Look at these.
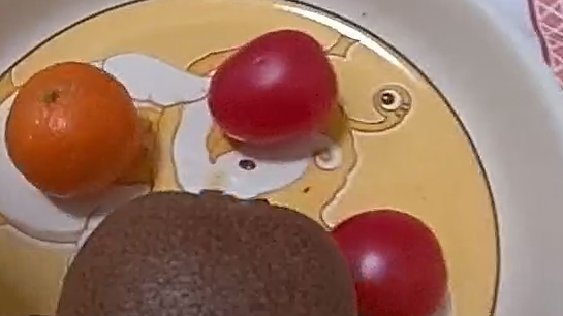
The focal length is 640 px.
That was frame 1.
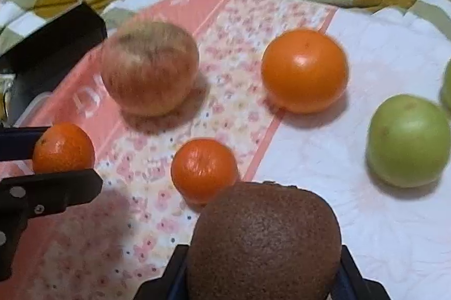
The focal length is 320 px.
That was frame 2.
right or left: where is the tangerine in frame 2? right
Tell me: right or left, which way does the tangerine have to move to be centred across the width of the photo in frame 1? right
